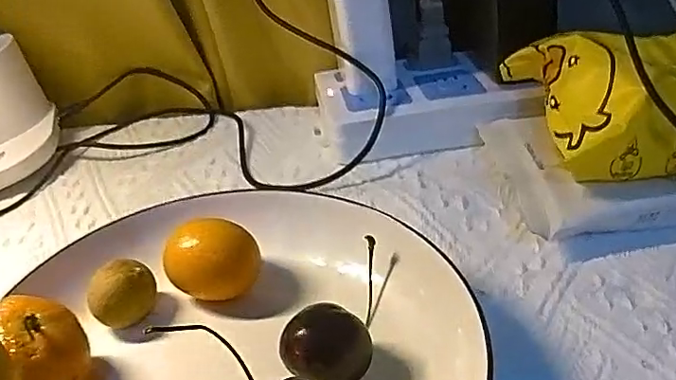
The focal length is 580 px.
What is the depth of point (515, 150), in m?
0.254
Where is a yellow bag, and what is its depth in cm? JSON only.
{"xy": [613, 120], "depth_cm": 20.0}
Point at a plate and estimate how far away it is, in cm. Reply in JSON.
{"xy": [432, 311], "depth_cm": 18.7}
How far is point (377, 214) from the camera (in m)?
0.214
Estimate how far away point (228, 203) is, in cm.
24.0
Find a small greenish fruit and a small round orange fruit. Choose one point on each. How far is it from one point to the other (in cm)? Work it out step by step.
Small greenish fruit: at (119, 291), depth ≈ 21.2 cm
Small round orange fruit: at (209, 260), depth ≈ 21.2 cm
Offset in the image plane ≈ 3.6 cm
Depth offset = 21.2 - 21.2 = 0.0 cm
Total distance = √(offset in the image plane² + depth offset²) = √(3.6² + 0.0²) = 3.6 cm
